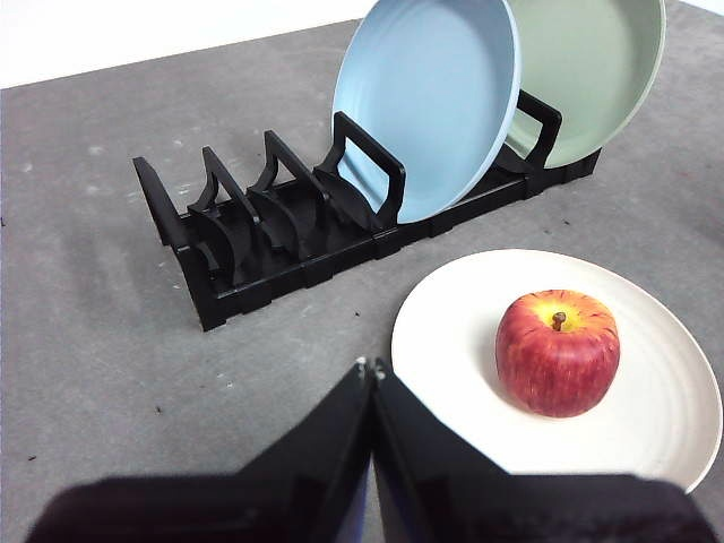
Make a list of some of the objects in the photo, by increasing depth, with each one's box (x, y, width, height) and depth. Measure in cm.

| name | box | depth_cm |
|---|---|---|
| red apple | [495, 290, 125, 127] | 28.0 |
| white plate | [391, 250, 332, 242] | 31.3 |
| black dish rack | [133, 90, 468, 241] | 39.5 |
| light blue plate | [333, 0, 187, 223] | 42.0 |
| light green plate | [507, 0, 158, 167] | 45.8 |

